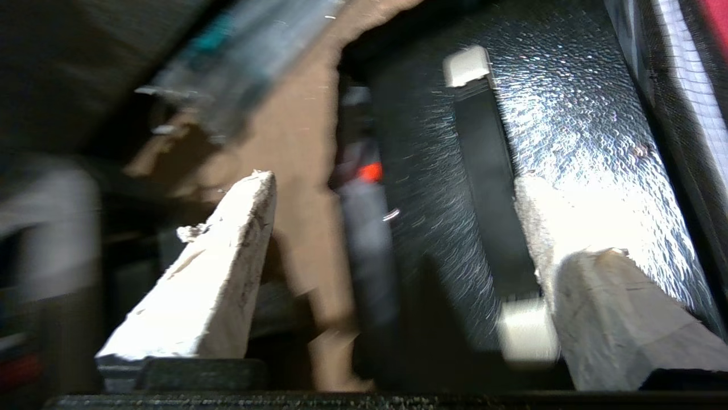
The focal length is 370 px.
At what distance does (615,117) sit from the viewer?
0.20 meters

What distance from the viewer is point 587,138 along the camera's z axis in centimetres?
20.4

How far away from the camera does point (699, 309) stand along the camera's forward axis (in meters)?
0.17

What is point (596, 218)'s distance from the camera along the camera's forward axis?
19.7 centimetres
